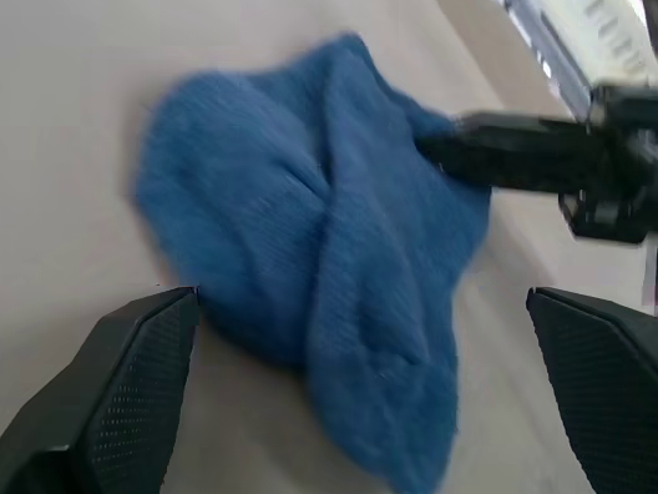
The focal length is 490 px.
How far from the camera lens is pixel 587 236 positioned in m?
0.20

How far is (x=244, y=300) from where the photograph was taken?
102 mm

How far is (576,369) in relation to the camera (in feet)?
0.28

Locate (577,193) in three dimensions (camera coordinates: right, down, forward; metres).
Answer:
(0.097, -0.021, 0.193)

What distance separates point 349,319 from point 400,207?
0.07m

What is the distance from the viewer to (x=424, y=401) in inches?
4.48

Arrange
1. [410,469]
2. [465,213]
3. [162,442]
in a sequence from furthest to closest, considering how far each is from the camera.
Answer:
[465,213], [410,469], [162,442]

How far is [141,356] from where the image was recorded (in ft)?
0.24

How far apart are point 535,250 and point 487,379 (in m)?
0.12

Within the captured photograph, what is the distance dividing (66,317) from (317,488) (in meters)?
0.06

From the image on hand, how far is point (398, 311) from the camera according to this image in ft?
0.35

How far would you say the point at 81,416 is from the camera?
0.06 m

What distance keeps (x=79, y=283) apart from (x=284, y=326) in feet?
0.13

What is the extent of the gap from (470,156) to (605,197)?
0.176 ft

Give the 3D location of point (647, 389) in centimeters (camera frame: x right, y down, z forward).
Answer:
(4.3, 1.9, 6.5)

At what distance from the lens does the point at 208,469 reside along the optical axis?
85mm

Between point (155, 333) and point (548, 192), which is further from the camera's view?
point (548, 192)

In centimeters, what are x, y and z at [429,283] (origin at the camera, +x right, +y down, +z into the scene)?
(3.2, 1.2, 15.5)

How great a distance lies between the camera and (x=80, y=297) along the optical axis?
0.276 ft

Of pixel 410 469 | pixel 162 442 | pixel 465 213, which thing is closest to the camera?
pixel 162 442

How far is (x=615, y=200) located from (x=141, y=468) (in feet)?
0.62

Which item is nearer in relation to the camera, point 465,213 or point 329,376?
point 329,376

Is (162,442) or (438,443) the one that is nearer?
(162,442)
